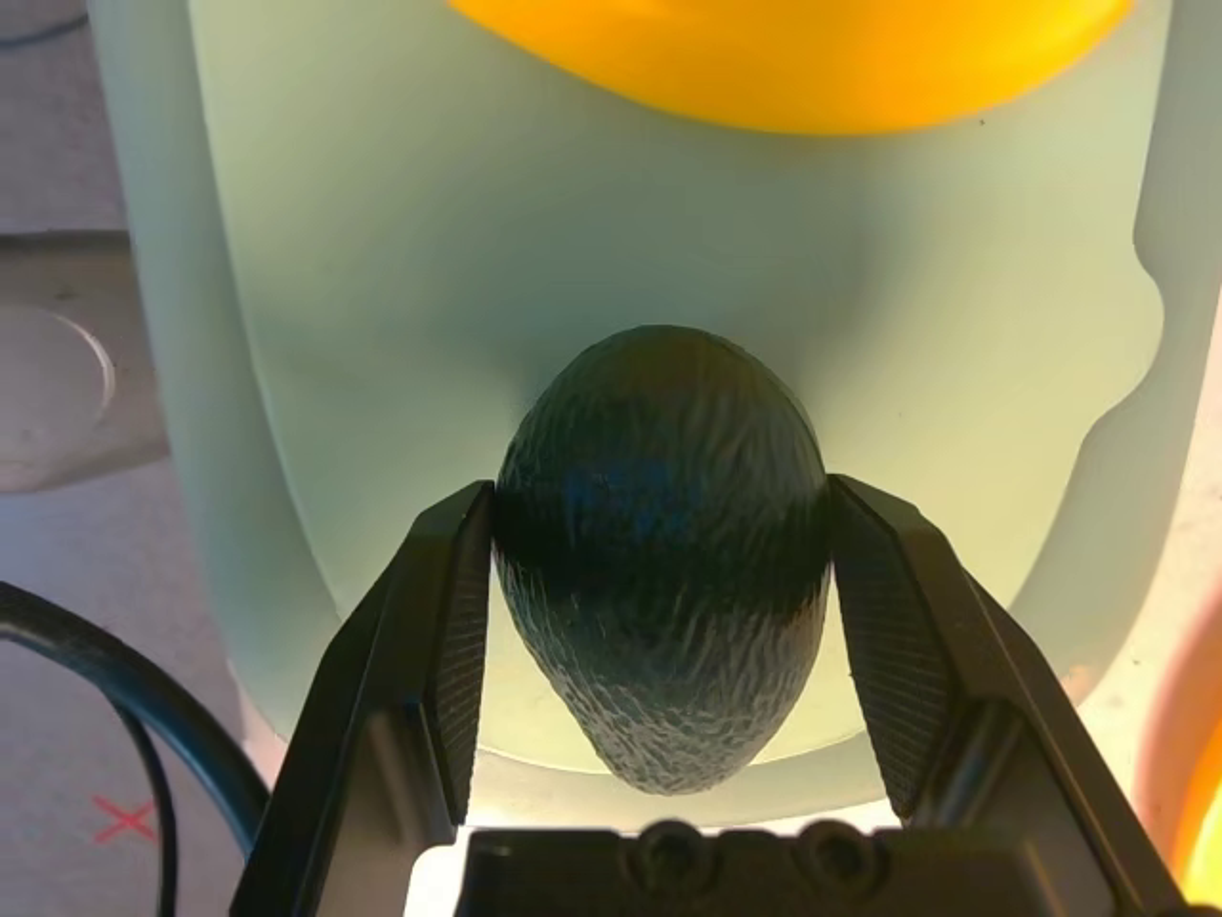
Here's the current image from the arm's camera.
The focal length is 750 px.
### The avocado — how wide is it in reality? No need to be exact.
around 5 cm

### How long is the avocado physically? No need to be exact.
around 8 cm

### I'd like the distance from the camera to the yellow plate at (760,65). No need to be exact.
around 13 cm

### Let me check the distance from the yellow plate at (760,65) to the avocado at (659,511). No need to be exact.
around 8 cm

